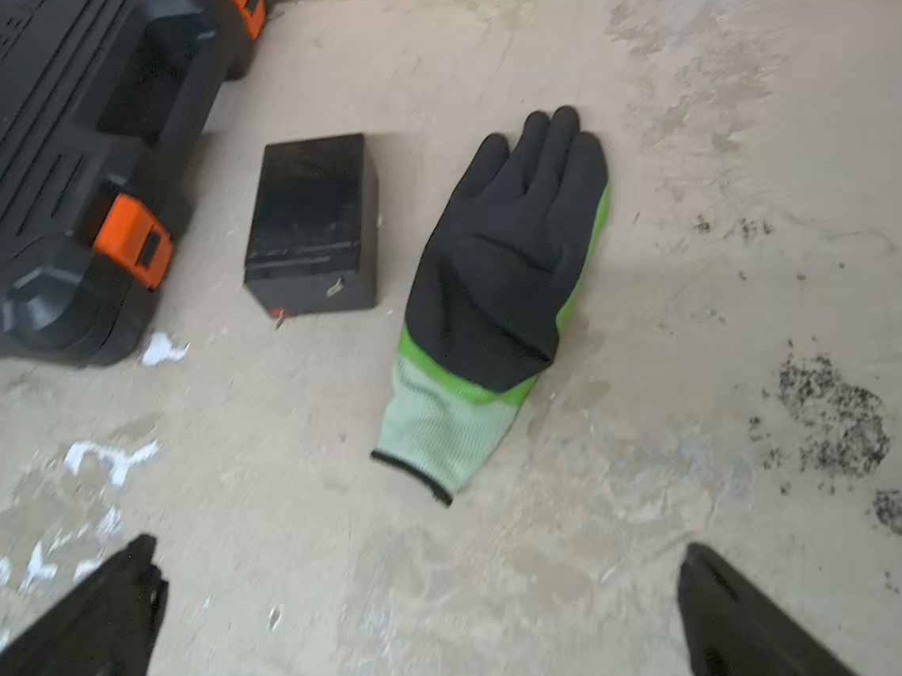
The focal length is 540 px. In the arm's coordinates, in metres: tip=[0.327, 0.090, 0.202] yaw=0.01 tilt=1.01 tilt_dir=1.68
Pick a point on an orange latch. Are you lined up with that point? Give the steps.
Orange latch: pixel (135, 240)
Going straight down, the gripper lands at: (474, 603)
Gap right in the picture ≈ -0.195 m
Gap up in the picture ≈ 0.180 m
Picture right, in the arm's axes = (cos(yaw), sin(yaw)) = (cos(0.01), sin(0.01)) = (1.000, 0.010)
Picture up, in the arm's axes = (-sin(yaw), cos(yaw)) = (-0.010, 1.000)
Move = gap right * picture right + gap up * picture up = -0.195 * (1.000, 0.010) + 0.180 * (-0.010, 1.000) = (-0.197, 0.178) m
New position = tip + move = (0.327, 0.090) + (-0.197, 0.178) = (0.130, 0.268) m
Distance to move = sqrt((-0.197)^2 + 0.178^2) = 0.266 m
Lined up (within 0.02 m)? 0.266 >= 0.02, so no
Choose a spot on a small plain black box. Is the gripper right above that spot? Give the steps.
Small plain black box: pixel (309, 266)
Going straight down, the gripper lands at: (474, 603)
Gap right in the picture ≈ -0.081 m
Gap up in the picture ≈ 0.154 m
Picture right, in the arm's axes = (cos(yaw), sin(yaw)) = (cos(0.01), sin(0.01)) = (1.000, 0.010)
Picture up, in the arm's axes = (-sin(yaw), cos(yaw)) = (-0.010, 1.000)
Move = gap right * picture right + gap up * picture up = -0.081 * (1.000, 0.010) + 0.154 * (-0.010, 1.000) = (-0.083, 0.153) m
New position = tip + move = (0.327, 0.090) + (-0.083, 0.153) = (0.244, 0.243) m
Distance to move = sqrt((-0.083)^2 + 0.153^2) = 0.174 m
Lined up (within 0.02 m)? 0.174 >= 0.02, so no
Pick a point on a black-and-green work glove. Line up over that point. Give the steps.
Black-and-green work glove: pixel (519, 226)
Going straight down, the gripper lands at: (474, 603)
Gap right in the picture ≈ 0.040 m
Gap up in the picture ≈ 0.187 m
Picture right, in the arm's axes = (cos(yaw), sin(yaw)) = (cos(0.01), sin(0.01)) = (1.000, 0.010)
Picture up, in the arm's axes = (-sin(yaw), cos(yaw)) = (-0.010, 1.000)
Move = gap right * picture right + gap up * picture up = 0.040 * (1.000, 0.010) + 0.187 * (-0.010, 1.000) = (0.038, 0.187) m
New position = tip + move = (0.327, 0.090) + (0.038, 0.187) = (0.365, 0.277) m
Distance to move = sqrt(0.038^2 + 0.187^2) = 0.191 m
Lined up already (within 0.02 m)? 0.191 >= 0.02, so no
